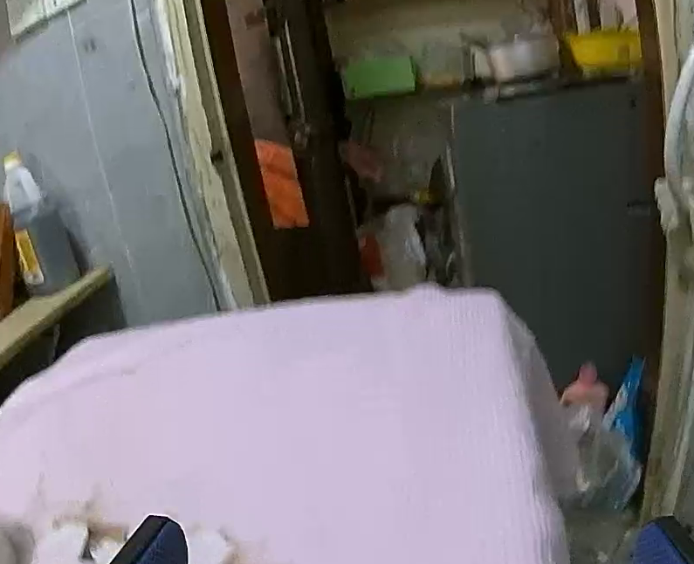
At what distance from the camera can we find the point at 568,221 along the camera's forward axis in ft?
3.525

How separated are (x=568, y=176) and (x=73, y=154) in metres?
0.948

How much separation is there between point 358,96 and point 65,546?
1776 millimetres

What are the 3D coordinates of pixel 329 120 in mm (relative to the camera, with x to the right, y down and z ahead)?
(-63, -519, 1666)

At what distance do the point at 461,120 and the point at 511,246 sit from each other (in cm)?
28.9

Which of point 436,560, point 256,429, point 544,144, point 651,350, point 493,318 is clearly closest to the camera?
point 436,560

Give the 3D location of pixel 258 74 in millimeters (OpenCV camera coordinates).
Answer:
(-264, -608, 1474)

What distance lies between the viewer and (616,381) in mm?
1183

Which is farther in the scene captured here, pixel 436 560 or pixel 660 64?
pixel 660 64

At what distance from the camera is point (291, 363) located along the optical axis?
0.412m

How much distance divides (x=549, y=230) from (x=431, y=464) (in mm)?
916

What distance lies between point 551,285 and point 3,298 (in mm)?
1094

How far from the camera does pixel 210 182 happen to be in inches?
32.11

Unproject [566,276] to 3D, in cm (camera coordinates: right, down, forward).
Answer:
(47.9, -2.2, 111.6)

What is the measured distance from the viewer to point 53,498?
310 millimetres

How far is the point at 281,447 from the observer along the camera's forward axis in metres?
0.321

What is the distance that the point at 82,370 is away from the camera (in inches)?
18.76

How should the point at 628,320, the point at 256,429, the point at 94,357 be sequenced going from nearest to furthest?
1. the point at 256,429
2. the point at 94,357
3. the point at 628,320

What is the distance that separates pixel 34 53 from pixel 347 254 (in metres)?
1.110

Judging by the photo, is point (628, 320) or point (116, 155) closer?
point (116, 155)

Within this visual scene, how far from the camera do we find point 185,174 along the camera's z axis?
0.810 m

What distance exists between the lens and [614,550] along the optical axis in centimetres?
92.3

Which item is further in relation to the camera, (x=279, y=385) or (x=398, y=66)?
(x=398, y=66)
